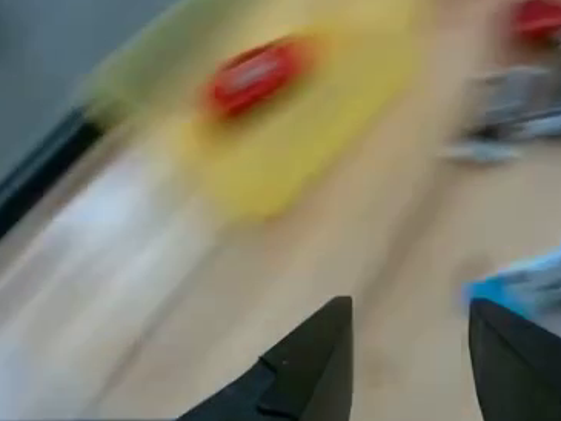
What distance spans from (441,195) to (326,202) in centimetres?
6.9

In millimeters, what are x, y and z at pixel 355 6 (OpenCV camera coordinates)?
(54, -145, 355)

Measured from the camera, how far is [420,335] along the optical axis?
24.4 centimetres

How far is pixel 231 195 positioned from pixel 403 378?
0.13m

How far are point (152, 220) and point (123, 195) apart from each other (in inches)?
1.30

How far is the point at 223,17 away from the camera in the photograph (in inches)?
14.25

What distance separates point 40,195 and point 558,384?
14.46 inches

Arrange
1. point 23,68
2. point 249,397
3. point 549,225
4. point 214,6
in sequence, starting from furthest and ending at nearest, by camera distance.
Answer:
point 23,68
point 214,6
point 549,225
point 249,397

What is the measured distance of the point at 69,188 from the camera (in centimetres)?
37.0

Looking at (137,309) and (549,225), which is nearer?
(549,225)

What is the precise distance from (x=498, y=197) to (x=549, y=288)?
0.07 metres

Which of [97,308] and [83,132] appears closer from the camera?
[97,308]

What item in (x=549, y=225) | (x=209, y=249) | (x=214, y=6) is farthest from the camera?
(x=214, y=6)

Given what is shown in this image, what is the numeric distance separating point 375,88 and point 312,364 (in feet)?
0.88

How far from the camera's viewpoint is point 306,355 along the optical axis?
76 mm

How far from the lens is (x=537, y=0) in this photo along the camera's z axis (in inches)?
12.30

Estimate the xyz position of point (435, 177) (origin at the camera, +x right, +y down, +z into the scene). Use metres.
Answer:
(0.094, -0.020, 0.290)

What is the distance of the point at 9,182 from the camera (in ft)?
1.20

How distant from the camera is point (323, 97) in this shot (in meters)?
0.28

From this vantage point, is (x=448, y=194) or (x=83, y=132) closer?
(x=448, y=194)

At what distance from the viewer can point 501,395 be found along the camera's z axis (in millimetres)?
80

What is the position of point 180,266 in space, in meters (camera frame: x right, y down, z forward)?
(-0.057, 0.034, 0.309)

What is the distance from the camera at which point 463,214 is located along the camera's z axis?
0.894ft
